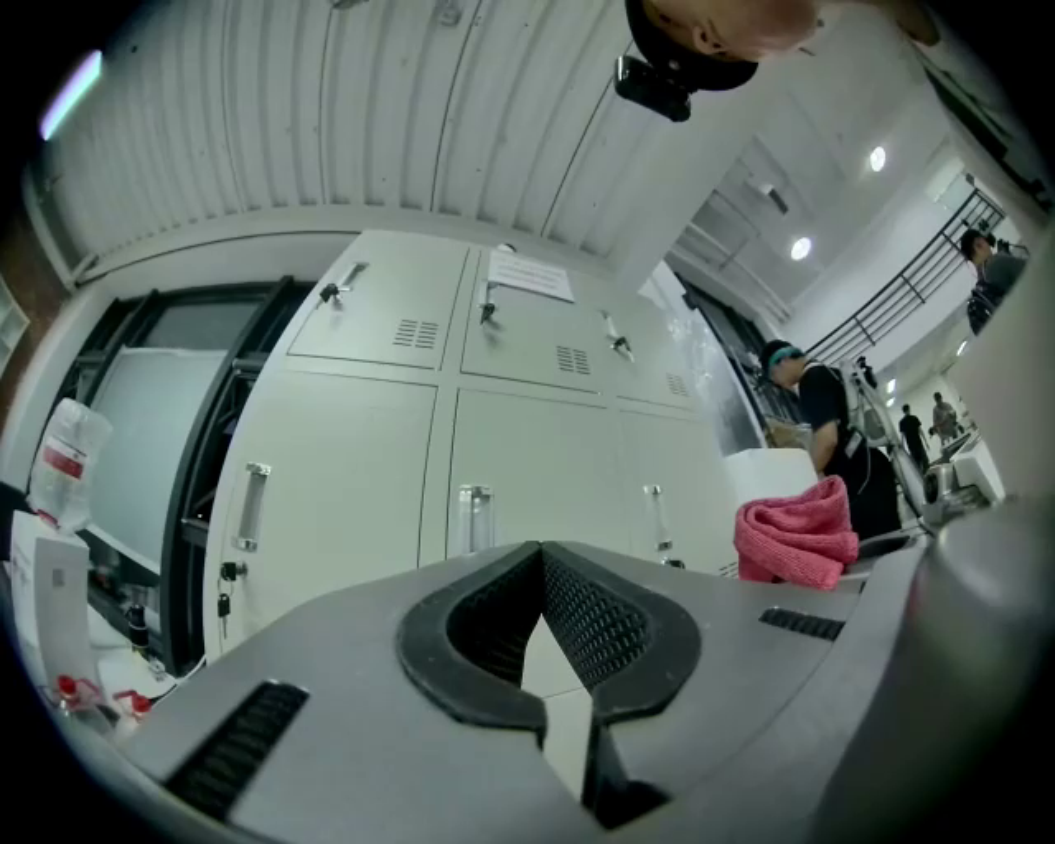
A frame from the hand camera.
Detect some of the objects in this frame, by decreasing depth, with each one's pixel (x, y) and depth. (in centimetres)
1. white paper sheet: [513, 271], 56.1 cm
2. gray metal locker cabinet: [653, 371], 55.3 cm
3. gray metal locker cabinet: [529, 337], 46.7 cm
4. gray metal locker cabinet: [683, 459], 45.4 cm
5. gray metal locker cabinet: [396, 309], 40.0 cm
6. gray metal locker cabinet: [551, 470], 35.3 cm

